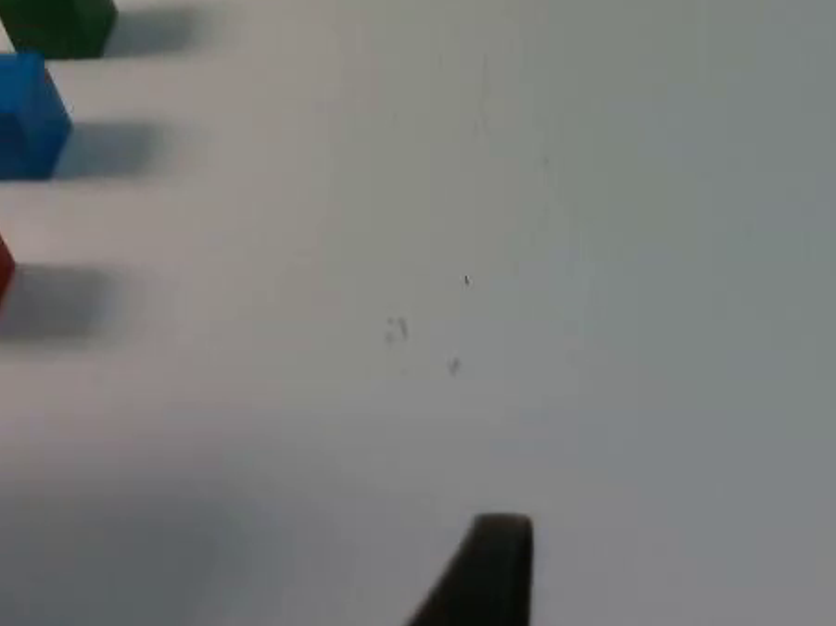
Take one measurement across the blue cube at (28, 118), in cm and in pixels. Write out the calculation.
Actual size ≈ 6.8 cm
Endpoints: (28, 52), (28, 178)
Size in pixels = 178 − 52 = 126 px
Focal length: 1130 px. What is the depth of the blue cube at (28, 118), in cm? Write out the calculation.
Depth = focal length × actual size ÷ size in pixels = 1130 × 6.8 ÷ 126 = 61.0 cm
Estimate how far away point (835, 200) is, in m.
0.616
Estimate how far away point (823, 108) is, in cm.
66.8
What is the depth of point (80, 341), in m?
0.557
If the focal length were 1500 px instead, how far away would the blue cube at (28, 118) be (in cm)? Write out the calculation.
Depth = focal length × actual size ÷ size in pixels = 1500 × 6.8 ÷ 126 = 81.0 cm
